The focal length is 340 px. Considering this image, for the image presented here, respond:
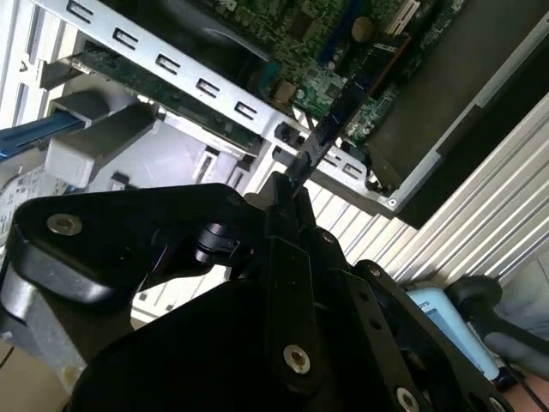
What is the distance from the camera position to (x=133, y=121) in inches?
12.32

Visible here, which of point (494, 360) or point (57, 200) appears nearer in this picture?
point (57, 200)

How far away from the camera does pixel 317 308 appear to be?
0.090 m

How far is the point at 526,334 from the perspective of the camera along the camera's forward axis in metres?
0.395

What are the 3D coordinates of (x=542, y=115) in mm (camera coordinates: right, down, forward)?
(278, -93, 347)

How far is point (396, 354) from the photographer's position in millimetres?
73

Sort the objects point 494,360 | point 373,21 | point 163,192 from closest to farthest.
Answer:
point 163,192
point 373,21
point 494,360

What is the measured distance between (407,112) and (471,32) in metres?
0.074

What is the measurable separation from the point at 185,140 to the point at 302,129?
0.200 meters

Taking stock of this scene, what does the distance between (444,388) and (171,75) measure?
168 mm

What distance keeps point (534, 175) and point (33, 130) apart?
497mm

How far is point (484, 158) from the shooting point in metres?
0.190

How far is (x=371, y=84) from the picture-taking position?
131mm

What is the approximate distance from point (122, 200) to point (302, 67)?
270 millimetres

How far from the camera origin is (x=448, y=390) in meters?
0.079

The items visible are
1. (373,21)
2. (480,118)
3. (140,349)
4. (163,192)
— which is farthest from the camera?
(373,21)

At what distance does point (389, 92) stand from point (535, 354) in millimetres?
334

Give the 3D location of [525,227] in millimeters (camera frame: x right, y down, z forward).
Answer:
(308, 27, 411)

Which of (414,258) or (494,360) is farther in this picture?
(494,360)

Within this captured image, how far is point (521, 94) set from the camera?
0.175 m

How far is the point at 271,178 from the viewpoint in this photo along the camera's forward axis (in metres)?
0.152

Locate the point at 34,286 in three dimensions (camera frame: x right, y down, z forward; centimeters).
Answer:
(-4.7, 1.6, 6.6)

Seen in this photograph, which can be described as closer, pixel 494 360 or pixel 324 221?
pixel 324 221
